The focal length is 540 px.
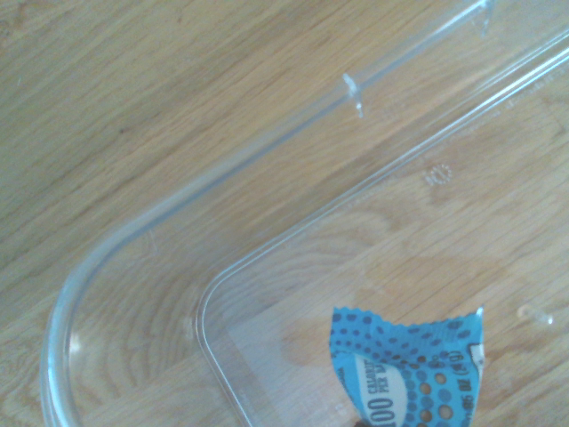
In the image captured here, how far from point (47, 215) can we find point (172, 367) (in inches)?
3.31

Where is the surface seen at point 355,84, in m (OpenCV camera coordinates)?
(0.029, -0.053, 0.220)

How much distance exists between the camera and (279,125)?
22.2cm

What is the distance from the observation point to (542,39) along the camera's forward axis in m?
0.21

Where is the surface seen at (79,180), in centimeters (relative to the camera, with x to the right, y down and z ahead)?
(-8.7, -1.5, 23.1)

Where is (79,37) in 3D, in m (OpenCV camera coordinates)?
(-0.089, -0.077, 0.236)

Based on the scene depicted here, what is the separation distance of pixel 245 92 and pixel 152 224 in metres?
0.07

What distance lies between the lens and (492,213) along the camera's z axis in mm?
207

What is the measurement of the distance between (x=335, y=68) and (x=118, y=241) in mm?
115

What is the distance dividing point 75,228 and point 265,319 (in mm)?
90

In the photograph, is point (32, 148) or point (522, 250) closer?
point (522, 250)

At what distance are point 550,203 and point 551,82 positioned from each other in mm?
47

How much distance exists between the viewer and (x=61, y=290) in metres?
0.23

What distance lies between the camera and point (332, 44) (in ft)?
0.73

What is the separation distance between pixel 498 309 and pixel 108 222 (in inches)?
6.27

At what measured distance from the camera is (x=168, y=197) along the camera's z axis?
225 mm

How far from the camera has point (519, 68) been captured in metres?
0.21

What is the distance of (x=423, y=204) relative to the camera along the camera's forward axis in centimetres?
21.1

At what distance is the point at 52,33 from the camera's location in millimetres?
237
